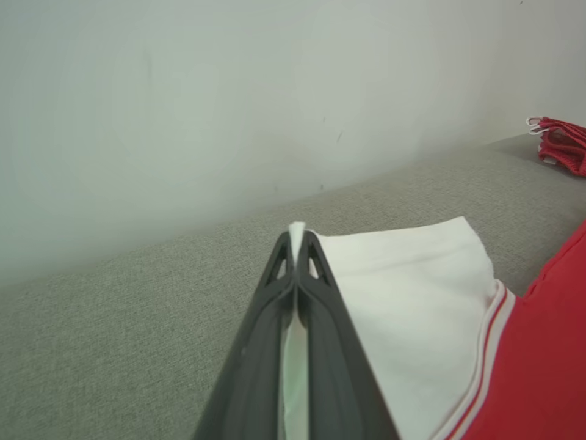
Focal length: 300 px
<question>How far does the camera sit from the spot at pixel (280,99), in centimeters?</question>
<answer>38.8 centimeters.</answer>
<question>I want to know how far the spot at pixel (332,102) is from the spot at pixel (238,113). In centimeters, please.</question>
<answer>14.6 centimeters.</answer>
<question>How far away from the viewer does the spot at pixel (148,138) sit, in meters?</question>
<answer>0.334 meters.</answer>
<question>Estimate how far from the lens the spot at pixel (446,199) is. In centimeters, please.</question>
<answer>32.6 centimeters.</answer>
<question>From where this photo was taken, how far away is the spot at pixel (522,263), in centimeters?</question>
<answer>23.7 centimeters.</answer>
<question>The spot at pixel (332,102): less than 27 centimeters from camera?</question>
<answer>No.</answer>
